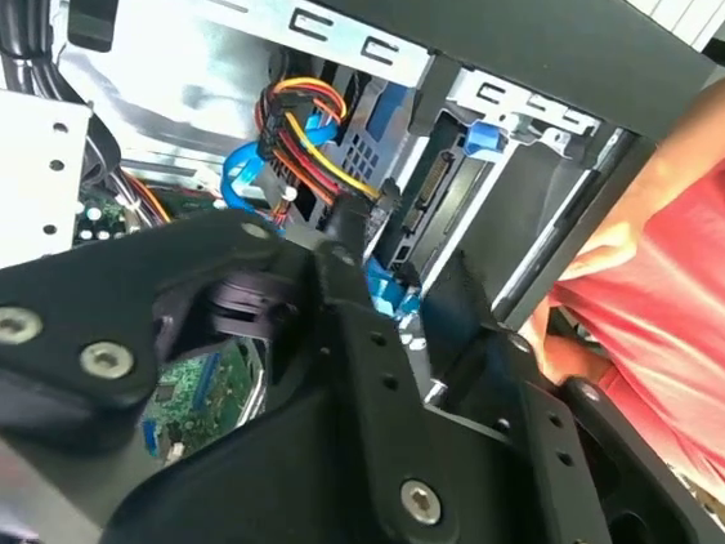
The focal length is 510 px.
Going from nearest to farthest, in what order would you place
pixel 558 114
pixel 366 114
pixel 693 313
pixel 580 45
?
pixel 580 45 < pixel 558 114 < pixel 366 114 < pixel 693 313

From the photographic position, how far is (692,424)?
0.662 m

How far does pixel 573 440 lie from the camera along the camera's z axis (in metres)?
0.087

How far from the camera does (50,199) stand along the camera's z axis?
0.445 feet

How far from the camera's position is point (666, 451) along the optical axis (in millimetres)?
707

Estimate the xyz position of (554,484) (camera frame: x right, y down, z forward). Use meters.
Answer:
(0.028, 0.031, 0.075)

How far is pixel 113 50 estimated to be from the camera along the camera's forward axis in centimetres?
26.5

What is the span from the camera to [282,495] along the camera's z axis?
2.49 inches

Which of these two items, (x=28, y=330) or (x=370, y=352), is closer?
(x=28, y=330)

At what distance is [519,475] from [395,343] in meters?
0.029

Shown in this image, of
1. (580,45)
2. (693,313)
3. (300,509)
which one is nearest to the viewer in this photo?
(300,509)

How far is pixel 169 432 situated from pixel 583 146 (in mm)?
403

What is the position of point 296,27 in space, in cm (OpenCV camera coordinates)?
(-1.7, -6.2, 12.9)

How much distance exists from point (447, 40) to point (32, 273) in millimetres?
124

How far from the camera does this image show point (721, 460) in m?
0.649

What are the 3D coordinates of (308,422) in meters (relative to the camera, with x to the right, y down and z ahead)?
(-0.008, 0.022, 0.075)

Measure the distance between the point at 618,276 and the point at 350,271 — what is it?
2.259ft

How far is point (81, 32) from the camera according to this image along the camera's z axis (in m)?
0.111

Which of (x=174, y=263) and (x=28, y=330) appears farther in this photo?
(x=174, y=263)

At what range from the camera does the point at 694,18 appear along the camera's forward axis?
441 millimetres

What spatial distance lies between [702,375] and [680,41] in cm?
58.1

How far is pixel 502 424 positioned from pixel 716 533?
39mm

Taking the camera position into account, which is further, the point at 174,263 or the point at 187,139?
the point at 187,139
